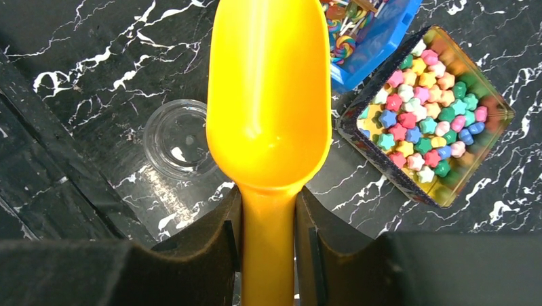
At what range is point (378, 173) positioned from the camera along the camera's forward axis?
15.83 inches

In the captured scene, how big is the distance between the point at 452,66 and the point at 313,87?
1.126ft

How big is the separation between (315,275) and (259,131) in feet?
0.30

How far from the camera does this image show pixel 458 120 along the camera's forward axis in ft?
1.31

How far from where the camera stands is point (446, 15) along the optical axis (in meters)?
0.41

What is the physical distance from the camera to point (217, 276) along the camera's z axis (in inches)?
2.87

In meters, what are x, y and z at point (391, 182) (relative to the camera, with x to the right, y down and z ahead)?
(0.168, 0.041, 0.406)

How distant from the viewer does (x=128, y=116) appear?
0.34m

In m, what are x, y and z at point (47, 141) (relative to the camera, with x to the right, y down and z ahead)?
(-0.249, -0.012, 0.327)

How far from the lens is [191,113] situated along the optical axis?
1.132 ft

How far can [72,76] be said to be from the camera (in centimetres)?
32.4

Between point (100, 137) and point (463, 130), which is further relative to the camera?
point (463, 130)

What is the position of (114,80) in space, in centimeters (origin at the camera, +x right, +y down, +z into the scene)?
(-17.6, -8.2, 33.2)

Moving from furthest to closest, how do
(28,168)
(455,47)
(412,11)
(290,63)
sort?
(455,47) → (28,168) → (412,11) → (290,63)

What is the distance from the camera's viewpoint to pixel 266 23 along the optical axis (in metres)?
0.16

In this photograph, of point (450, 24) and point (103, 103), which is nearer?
point (103, 103)

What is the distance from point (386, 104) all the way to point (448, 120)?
92 mm

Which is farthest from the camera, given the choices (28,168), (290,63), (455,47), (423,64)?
(423,64)

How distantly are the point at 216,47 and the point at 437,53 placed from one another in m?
0.36

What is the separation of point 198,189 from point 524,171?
0.49 m

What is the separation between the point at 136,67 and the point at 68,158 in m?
0.13

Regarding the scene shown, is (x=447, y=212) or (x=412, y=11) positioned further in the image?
(x=447, y=212)

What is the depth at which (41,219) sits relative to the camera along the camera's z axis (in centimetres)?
32.5
